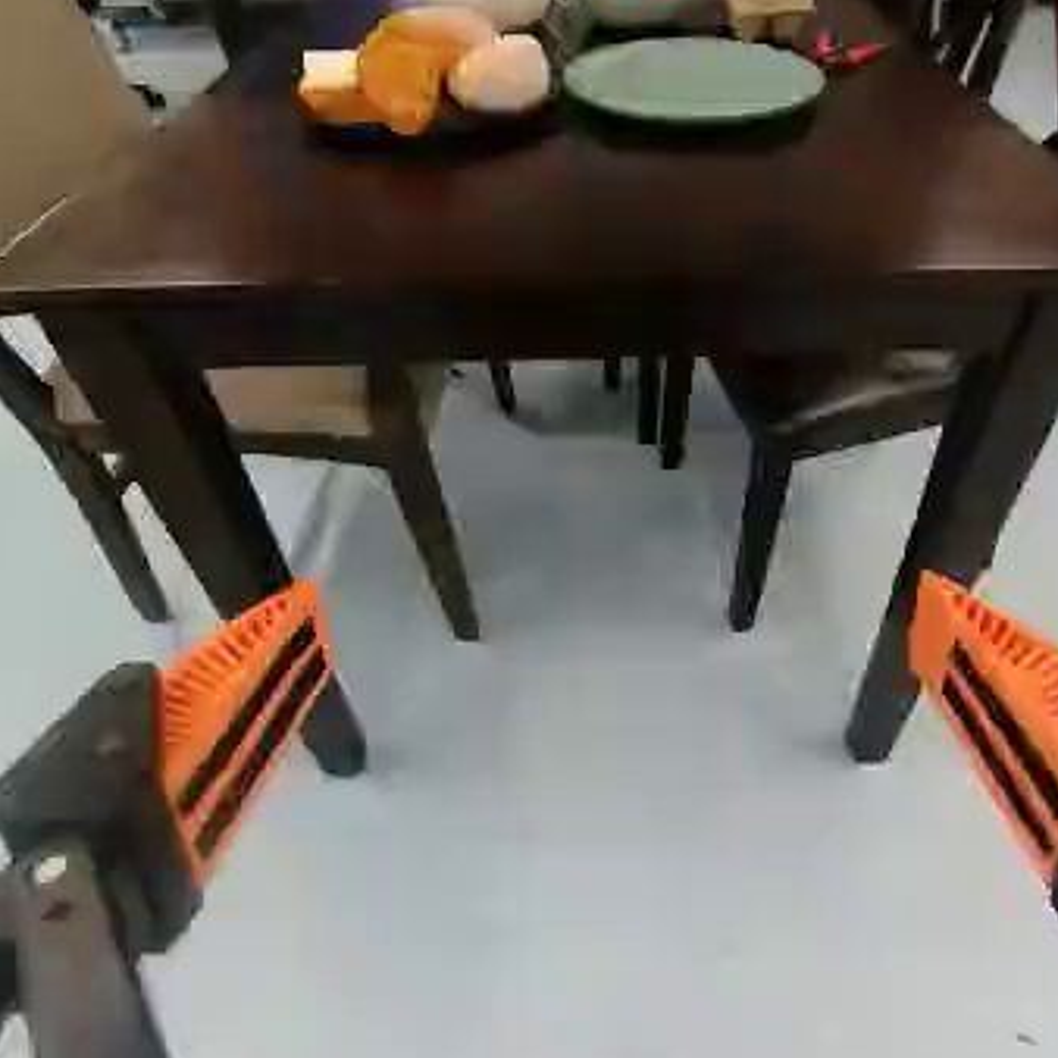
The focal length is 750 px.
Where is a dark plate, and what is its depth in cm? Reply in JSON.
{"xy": [411, 133], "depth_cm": 62.5}
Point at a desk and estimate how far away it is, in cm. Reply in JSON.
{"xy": [621, 233], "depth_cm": 53.0}
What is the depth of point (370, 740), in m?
1.020
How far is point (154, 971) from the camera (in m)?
0.825
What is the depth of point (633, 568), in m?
1.234
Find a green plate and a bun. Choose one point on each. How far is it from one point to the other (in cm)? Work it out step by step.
Green plate: at (693, 79), depth ≈ 76.3 cm
Bun: at (502, 73), depth ≈ 67.3 cm
Offset across the image ≈ 18.5 cm
Depth offset = 76.3 - 67.3 = 9.0 cm
Straight-line distance = √(offset across the image² + depth offset²) = √(18.5² + 9.0²) = 20.6 cm
